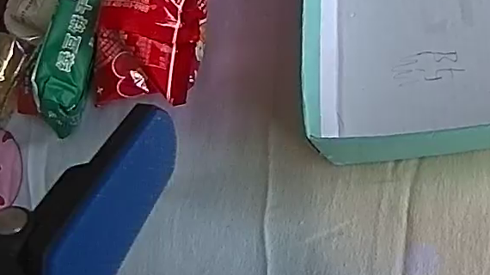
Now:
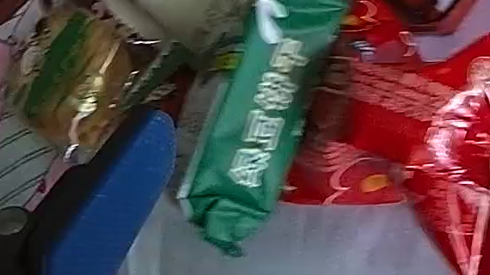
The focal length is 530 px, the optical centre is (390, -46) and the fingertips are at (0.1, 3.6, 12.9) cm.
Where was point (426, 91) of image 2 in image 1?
out of view
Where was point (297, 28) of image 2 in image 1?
out of view
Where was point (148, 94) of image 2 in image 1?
[31, 64]
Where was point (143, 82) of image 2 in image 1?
[29, 61]
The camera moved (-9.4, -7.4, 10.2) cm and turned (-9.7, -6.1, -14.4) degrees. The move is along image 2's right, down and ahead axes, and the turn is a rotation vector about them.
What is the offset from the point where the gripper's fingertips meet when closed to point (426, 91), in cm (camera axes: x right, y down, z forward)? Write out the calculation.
Same point in image 1: out of view, so can't triangulate
Estimated depth ≈ 11.4 cm
Right of the camera = (x − centre x) × depth / focal length = (426 − 390) × 11.4 / 530 = 0.8 cm
Down from the camera = (y − centre y) × depth / focal length = (91 − (-46)) × 11.4 / 530 = 2.9 cm
From the fingertips = (right, down, depth) − fingertips = (0.8, 2.9, 11.4) − (0.1, 3.6, 12.9) = (0.7, -0.7, -1.5) cm
Between the fingers? yes
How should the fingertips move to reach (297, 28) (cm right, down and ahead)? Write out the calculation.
Same point in image 1: out of view, so can't triangulate
Estimated depth ≈ 13.5 cm
Right of the camera = (x − centre x) × depth / focal length = (297 − 390) × 13.5 / 530 = -2.4 cm
Down from the camera = (y − centre y) × depth / focal length = (28 − (-46)) × 13.5 / 530 = 1.9 cm
From the fingertips = (right, down, depth) − fingertips = (-2.4, 1.9, 13.5) − (0.1, 3.6, 12.9) = (-2.5, -1.7, 0.6) cm
Between the fingers? maybe
